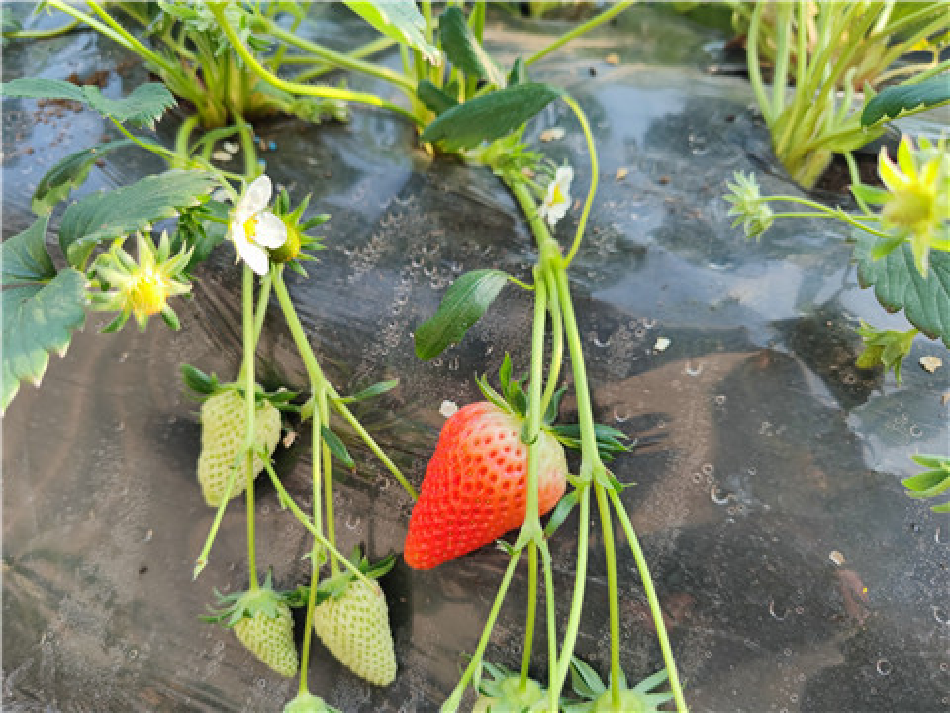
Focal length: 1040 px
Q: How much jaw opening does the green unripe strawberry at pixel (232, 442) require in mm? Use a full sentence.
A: Measured across, the green unripe strawberry at pixel (232, 442) comes to 21 millimetres.
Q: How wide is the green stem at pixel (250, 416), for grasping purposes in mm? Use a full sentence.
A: The green stem at pixel (250, 416) measures 2 millimetres across.
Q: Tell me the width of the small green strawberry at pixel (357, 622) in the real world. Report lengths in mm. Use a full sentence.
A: Measured across, the small green strawberry at pixel (357, 622) comes to 21 millimetres.
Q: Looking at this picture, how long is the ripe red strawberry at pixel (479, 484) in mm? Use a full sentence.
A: The overall length of the ripe red strawberry at pixel (479, 484) works out to 48 millimetres.
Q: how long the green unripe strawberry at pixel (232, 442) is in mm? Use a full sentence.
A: Along its longest axis, the green unripe strawberry at pixel (232, 442) measures 33 millimetres.
